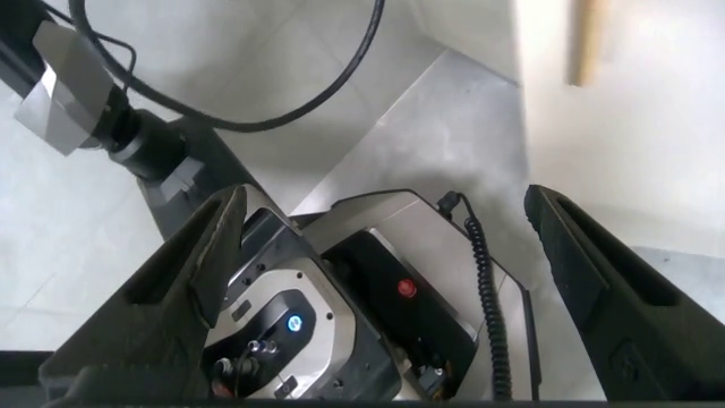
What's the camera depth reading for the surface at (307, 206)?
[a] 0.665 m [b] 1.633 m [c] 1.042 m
c

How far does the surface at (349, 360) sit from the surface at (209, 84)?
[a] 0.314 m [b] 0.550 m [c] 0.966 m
b

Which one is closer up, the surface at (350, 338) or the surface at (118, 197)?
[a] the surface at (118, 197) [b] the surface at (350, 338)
b

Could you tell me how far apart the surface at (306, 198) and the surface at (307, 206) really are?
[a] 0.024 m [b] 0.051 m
a

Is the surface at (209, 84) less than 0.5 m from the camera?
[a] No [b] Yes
a

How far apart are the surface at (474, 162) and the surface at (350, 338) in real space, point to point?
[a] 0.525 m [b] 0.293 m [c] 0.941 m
a

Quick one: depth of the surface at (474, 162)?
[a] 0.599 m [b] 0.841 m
b

